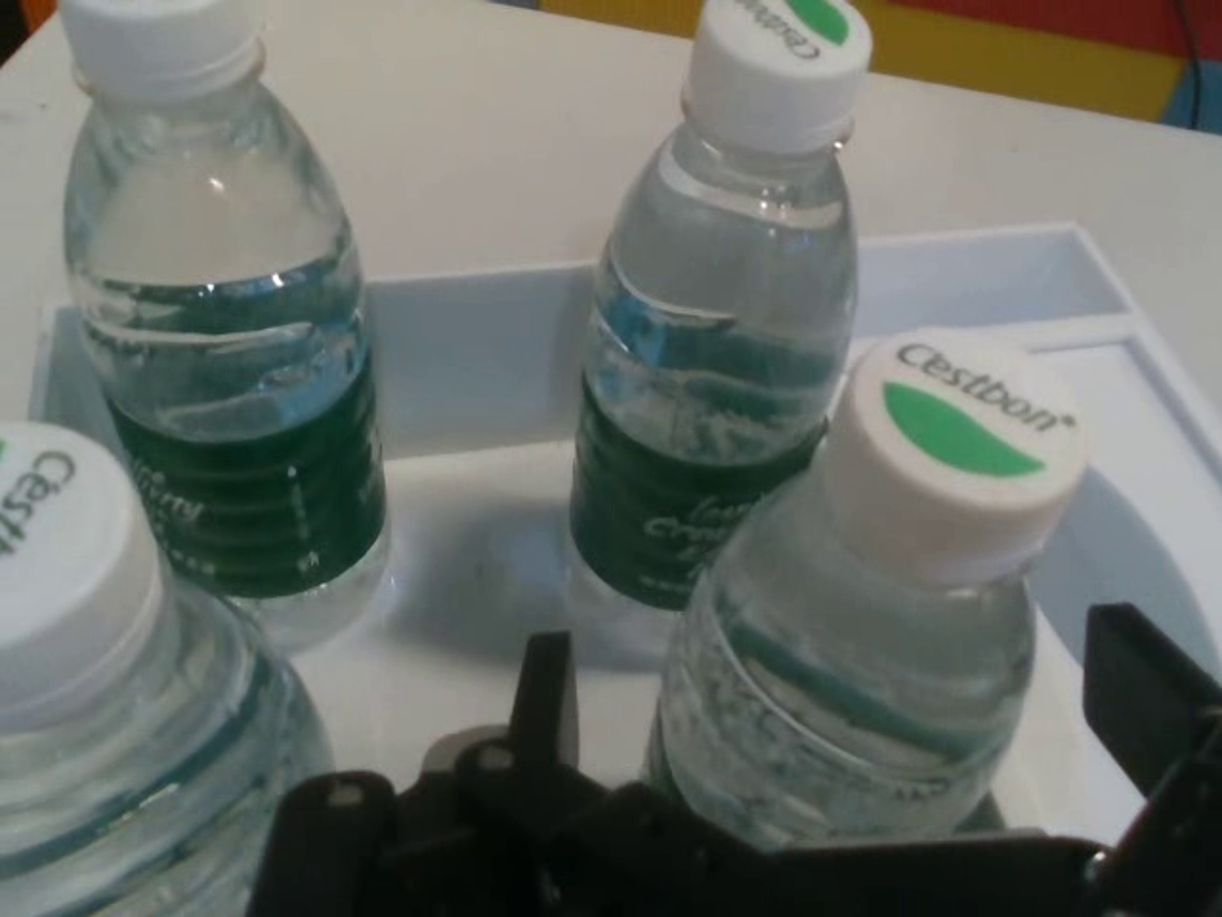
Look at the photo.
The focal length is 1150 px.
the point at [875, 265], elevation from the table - 3 inches.
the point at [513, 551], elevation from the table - 0 inches.
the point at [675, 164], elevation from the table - 6 inches.
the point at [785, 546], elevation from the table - 6 inches.
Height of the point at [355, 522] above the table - 2 inches.
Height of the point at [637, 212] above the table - 6 inches.
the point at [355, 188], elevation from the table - 0 inches.
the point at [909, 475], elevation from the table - 7 inches.
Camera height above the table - 12 inches.
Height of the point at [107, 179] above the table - 6 inches.
